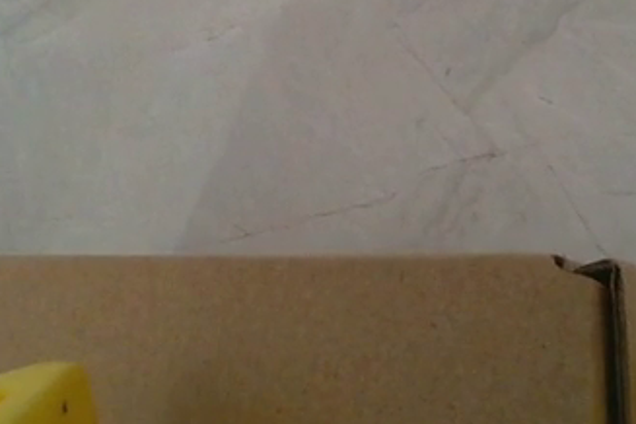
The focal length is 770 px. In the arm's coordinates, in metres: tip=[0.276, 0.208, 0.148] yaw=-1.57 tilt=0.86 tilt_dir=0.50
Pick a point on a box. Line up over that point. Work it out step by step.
Box: at (236, 401)
Spot straight below the gripper: (374, 399)
Error right in the image ≈ -0.018 m
Error up in the image ≈ -0.001 m
Image right, in the arm's axes = (cos(yaw), sin(yaw)) = (cos(-1.57), sin(-1.57)) = (0.001, -1.000)
Image up, in the arm's axes = (-sin(yaw), cos(yaw)) = (1.000, 0.001)
Move = error right × image right + error up × image up = -0.018 × (0.001, -1.000) + (-0.001) × (1.000, 0.001) = (-0.001, 0.018) m
Goal = tip + move = (0.276, 0.208) + (-0.001, 0.018) = (0.275, 0.226) m
Length of the move = √((-0.001)² + 0.018²) = 0.018 m
Lined up before the move (within 0.02 m)? 0.018 < 0.02, so yes
